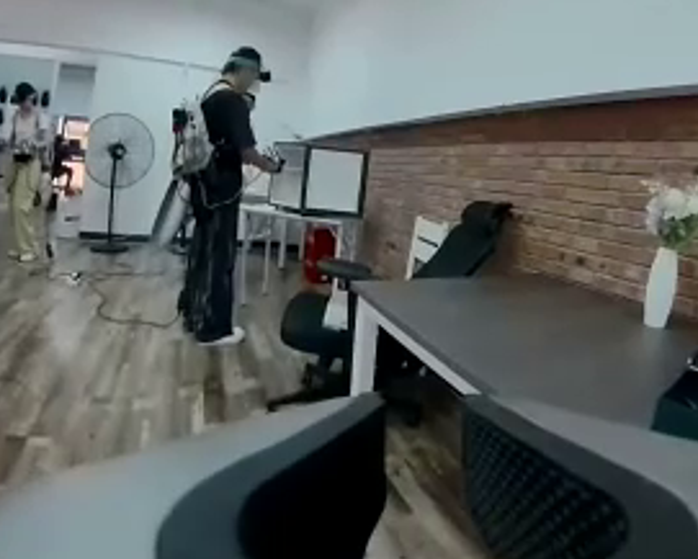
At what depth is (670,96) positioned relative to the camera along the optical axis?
81.8 cm

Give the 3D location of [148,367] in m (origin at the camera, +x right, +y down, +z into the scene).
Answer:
(-1.009, 0.453, 1.933)

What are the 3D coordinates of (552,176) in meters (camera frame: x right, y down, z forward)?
(0.768, -0.381, 1.307)

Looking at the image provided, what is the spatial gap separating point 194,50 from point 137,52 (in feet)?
1.942

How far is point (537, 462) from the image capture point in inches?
3.03

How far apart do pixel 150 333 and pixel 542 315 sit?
217.0 centimetres

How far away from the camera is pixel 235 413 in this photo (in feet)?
5.485

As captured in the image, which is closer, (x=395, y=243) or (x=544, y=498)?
(x=544, y=498)

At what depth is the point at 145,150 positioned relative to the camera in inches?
145.41

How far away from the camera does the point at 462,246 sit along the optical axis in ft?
5.106

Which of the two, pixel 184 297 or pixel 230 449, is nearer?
pixel 230 449

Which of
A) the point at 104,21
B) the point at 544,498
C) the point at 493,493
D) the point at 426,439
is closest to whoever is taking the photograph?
the point at 544,498

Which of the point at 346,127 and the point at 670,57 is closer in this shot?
the point at 670,57

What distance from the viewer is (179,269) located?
11.590ft

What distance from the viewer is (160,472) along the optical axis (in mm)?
83

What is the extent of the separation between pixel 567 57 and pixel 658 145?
43.6 cm

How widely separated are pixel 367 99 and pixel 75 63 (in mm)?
3245

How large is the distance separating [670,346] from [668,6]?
938 millimetres

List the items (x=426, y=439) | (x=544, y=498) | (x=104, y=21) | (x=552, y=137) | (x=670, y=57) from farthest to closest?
(x=104, y=21), (x=426, y=439), (x=552, y=137), (x=670, y=57), (x=544, y=498)

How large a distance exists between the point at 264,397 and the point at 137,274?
210.1cm

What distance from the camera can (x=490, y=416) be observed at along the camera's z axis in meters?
0.097

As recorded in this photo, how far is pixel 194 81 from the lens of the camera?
377.2 cm

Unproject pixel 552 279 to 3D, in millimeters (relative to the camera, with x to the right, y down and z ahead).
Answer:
(738, 17, 1304)
